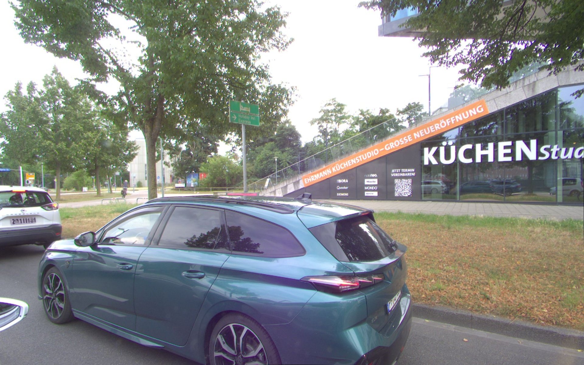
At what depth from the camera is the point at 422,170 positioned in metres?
17.4

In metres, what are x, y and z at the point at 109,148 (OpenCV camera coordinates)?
(-22.28, -4.65, 36.33)

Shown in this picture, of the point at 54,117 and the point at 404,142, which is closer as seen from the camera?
the point at 404,142

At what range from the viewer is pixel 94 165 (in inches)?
1416

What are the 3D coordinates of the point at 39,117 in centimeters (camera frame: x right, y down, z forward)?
(-2156, -579, 2550)

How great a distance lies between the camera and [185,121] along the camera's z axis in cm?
954

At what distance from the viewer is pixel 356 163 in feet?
64.5

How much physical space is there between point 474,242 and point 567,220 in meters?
4.93

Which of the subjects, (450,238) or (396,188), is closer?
(450,238)

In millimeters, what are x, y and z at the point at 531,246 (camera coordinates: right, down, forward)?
(5103, 1190, 6360)

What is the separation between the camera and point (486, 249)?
6029mm

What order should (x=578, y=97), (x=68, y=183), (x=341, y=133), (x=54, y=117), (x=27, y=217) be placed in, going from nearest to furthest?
(x=27, y=217), (x=578, y=97), (x=54, y=117), (x=341, y=133), (x=68, y=183)

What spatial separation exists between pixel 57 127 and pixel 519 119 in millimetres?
38982

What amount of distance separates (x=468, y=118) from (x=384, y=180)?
5502 millimetres

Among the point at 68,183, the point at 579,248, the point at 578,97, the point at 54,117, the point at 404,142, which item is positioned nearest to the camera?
the point at 579,248

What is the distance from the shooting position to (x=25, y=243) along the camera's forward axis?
7175mm

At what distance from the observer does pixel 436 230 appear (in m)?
8.45

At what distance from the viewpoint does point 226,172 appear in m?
51.0

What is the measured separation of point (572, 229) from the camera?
8036 mm

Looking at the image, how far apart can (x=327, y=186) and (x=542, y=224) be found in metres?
13.4

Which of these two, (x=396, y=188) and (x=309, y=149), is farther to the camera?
(x=309, y=149)

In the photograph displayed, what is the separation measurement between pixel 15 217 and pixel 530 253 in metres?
10.7

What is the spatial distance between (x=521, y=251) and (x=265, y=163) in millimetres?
47157
